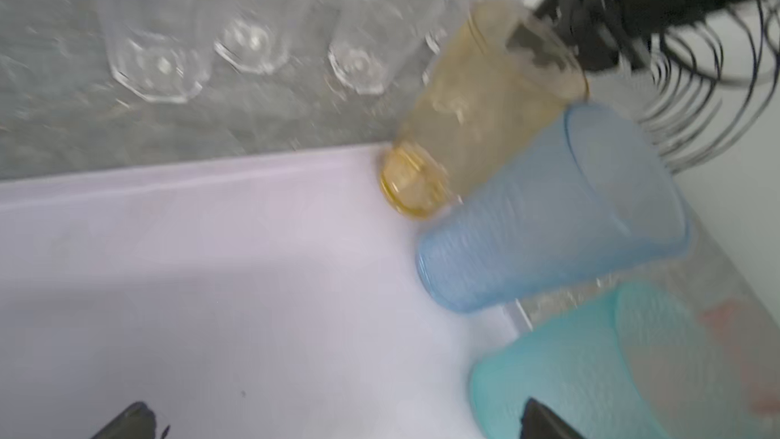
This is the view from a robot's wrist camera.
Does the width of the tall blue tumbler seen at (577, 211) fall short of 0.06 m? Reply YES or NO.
NO

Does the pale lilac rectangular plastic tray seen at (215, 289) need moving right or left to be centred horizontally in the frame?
right

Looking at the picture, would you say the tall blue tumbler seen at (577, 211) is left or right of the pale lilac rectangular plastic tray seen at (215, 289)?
right

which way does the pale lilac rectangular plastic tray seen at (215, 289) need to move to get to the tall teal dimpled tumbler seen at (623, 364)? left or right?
right

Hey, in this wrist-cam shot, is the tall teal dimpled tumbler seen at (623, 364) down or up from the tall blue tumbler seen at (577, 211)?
down

